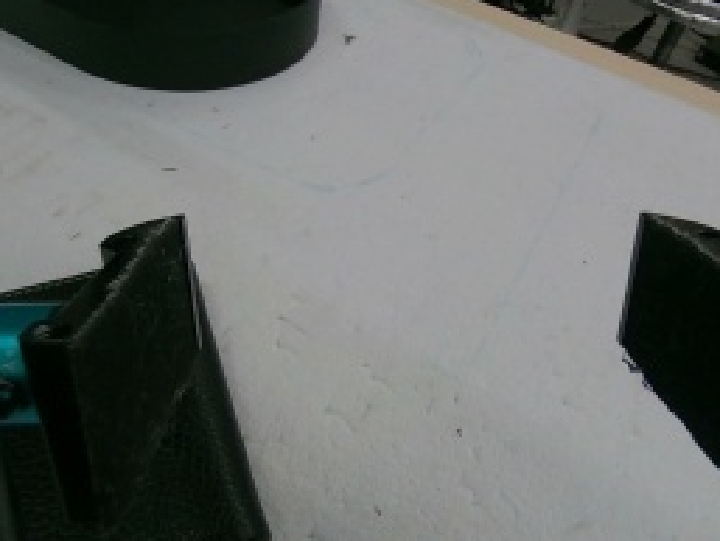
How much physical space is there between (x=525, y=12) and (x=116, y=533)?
1955 mm

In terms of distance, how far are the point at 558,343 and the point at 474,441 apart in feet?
0.178

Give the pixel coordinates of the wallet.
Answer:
(21, 455)

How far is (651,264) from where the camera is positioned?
103 millimetres

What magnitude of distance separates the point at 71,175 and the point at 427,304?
0.151m

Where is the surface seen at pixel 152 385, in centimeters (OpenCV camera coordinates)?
(-3.1, 1.7, 9.0)

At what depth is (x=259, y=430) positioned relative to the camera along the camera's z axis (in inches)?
7.13

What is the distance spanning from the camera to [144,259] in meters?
0.092

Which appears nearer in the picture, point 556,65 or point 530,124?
point 530,124

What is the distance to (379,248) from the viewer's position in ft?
0.786

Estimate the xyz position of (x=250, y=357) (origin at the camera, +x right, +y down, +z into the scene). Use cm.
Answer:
(-3.6, 2.8, 19.8)

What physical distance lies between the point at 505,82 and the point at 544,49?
0.181 ft

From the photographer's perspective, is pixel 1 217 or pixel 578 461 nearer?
pixel 578 461

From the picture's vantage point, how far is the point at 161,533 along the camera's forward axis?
15.0cm

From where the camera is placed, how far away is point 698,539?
0.175 meters

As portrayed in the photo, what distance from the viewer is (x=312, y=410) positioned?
188mm

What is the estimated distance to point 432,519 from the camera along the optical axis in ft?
0.556

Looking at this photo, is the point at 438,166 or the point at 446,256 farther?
the point at 438,166
